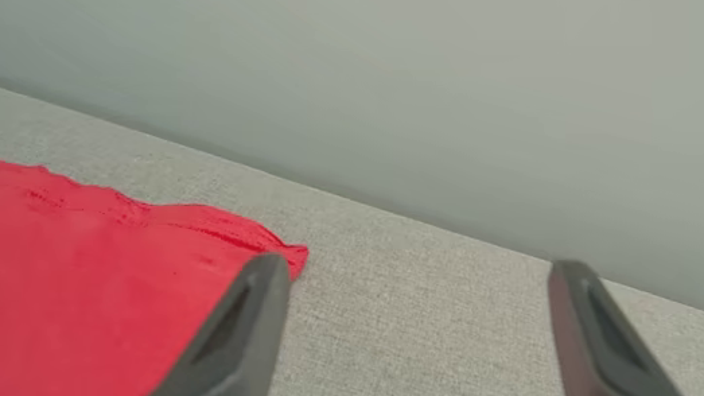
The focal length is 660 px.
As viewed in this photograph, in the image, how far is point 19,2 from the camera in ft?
2.198

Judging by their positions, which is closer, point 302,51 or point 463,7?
point 463,7

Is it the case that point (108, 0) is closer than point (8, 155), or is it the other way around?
point (8, 155)

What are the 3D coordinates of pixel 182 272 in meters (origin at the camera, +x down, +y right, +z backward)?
(0.040, -0.089, -0.355)

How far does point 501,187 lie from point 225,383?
0.532 m

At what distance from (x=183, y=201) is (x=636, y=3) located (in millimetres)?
329

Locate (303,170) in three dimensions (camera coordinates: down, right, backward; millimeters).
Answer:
(-27, -48, -668)

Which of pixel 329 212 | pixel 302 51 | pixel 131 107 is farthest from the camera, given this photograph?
pixel 131 107

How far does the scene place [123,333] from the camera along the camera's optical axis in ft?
1.060

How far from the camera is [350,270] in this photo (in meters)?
0.381

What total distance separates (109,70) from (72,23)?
55 millimetres

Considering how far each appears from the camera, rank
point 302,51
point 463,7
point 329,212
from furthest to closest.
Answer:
point 302,51
point 463,7
point 329,212

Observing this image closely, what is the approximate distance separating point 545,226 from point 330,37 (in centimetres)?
25.8

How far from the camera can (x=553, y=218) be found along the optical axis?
0.592 metres

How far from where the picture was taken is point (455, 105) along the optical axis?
554 millimetres

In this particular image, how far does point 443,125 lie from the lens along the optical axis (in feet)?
1.878

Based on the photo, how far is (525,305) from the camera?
0.385 m

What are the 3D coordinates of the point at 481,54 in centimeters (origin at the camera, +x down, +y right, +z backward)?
(-11.2, 10.2, -51.6)

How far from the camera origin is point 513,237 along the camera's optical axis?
62.5 cm

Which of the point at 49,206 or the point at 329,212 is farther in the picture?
the point at 329,212

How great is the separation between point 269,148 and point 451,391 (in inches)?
15.42

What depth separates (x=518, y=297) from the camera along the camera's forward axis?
15.33 inches

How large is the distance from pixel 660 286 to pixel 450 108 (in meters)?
0.260
